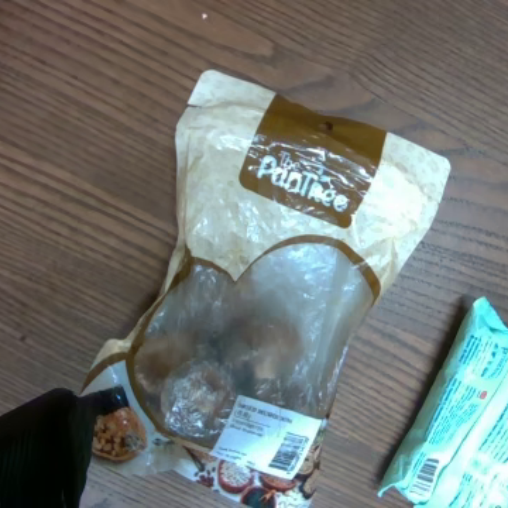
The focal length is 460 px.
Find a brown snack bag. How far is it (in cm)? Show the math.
Pixel: (311, 191)
Edge pixels: (195, 479), (325, 118)
Size in the image = √((325 - 195)² + (479 - 118)²) = 384 px
Actual size ≈ 20.8 cm
Distance = focal length × actual size / size in the image = 460 × 20.8 / 384 = 24.9 cm
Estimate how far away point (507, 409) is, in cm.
25.9
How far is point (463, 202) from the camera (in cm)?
28.1
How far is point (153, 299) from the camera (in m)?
0.266
